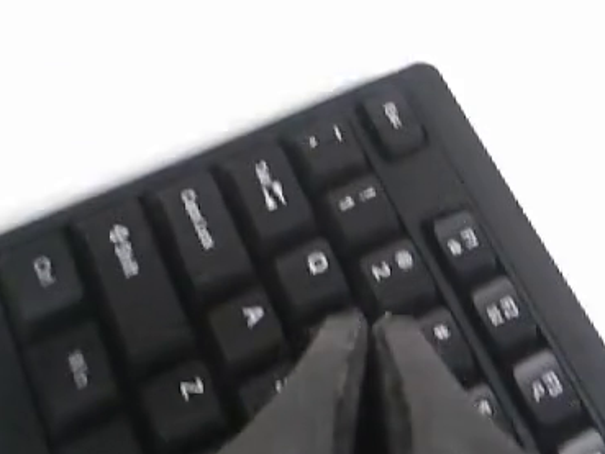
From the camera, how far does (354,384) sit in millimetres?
94

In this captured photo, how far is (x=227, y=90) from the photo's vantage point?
9.25 inches

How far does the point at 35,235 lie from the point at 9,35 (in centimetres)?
7.1

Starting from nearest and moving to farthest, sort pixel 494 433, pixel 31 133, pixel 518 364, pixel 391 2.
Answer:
pixel 494 433, pixel 518 364, pixel 31 133, pixel 391 2

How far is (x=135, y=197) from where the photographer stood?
0.206 metres

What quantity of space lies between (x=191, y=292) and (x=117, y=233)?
2.4 cm

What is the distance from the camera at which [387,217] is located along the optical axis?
0.200 m

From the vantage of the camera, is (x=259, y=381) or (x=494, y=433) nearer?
(x=494, y=433)

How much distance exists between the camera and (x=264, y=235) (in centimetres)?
19.8

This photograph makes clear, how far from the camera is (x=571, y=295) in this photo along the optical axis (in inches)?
7.63

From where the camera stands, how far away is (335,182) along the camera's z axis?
0.205 meters

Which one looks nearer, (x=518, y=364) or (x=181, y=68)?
(x=518, y=364)

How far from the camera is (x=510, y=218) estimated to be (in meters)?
0.201

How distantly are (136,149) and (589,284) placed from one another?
13.0cm

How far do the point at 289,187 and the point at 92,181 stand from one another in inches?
2.25

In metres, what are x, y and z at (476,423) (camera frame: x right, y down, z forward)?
(0.018, 0.021, 0.085)

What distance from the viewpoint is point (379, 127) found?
20.9 cm

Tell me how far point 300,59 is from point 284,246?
2.68 inches

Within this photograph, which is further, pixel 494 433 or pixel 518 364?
pixel 518 364

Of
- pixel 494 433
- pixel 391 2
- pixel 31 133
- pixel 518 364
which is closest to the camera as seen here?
pixel 494 433

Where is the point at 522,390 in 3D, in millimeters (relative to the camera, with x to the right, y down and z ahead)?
(50, 37, 182)

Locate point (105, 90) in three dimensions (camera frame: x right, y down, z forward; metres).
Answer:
(-0.056, -0.039, 0.234)

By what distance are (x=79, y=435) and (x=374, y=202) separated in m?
0.086
